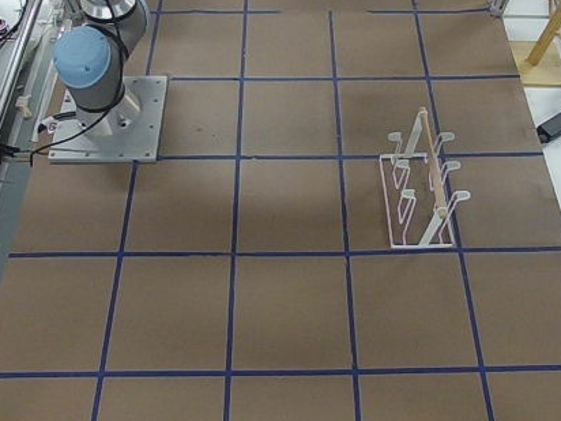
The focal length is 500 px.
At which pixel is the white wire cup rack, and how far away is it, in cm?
(420, 203), 110.9 cm
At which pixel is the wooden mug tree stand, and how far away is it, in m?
(542, 63), 1.399 m
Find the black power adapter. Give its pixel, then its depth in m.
(552, 128), 1.284 m
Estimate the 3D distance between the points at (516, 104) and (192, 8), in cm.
91.4
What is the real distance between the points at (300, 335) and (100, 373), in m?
0.39
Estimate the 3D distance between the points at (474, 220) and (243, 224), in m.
0.51
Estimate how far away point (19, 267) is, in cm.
105.4
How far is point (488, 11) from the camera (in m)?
1.40
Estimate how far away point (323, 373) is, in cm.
94.5
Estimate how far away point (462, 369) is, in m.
0.94
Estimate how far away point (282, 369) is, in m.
0.95
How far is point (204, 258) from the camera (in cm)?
105.9
